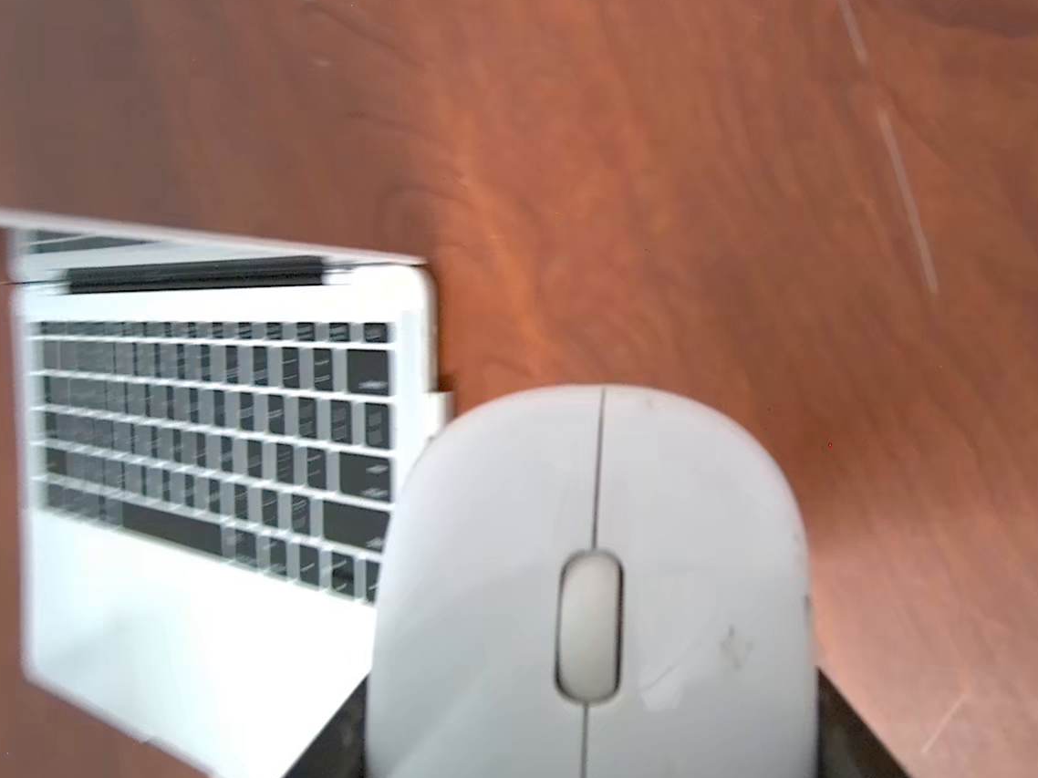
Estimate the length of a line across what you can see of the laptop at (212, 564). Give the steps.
Actual size ≈ 23.2 cm
Opposite edges: (198, 767), (236, 246)
Size in the image = √((236 − 198)² + (767 − 246)²) = 522 px
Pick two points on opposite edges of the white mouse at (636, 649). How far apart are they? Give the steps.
Actual size ≈ 5.8 cm
Opposite edges: (375, 649), (812, 649)
Size in the image = 812 − 375 = 437 px
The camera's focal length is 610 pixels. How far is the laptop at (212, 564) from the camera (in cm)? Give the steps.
Distance from the camera = focal length × actual size ÷ size in the image = 610 × 23.2 ÷ 522 = 27.1 cm
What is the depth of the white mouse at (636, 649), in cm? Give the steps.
Distance from the camera = focal length × actual size ÷ size in the image = 610 × 5.8 ÷ 437 = 8.1 cm
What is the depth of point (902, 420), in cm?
16.0
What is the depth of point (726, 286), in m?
0.180
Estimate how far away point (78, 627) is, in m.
0.344
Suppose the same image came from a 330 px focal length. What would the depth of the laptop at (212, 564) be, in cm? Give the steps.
Distance from the camera = focal length × actual size ÷ size in the image = 330 × 23.2 ÷ 522 = 14.7 cm
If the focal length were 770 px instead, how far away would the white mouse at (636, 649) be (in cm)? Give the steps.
Distance from the camera = focal length × actual size ÷ size in the image = 770 × 5.8 ÷ 437 = 10.2 cm
